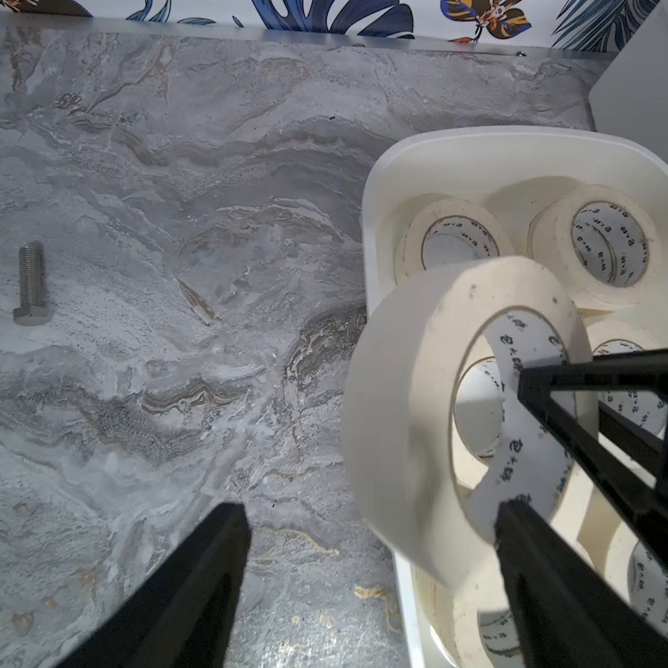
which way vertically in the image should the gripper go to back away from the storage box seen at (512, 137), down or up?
down
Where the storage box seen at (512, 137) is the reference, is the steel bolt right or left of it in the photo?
left
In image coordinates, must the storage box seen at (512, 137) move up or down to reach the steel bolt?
down
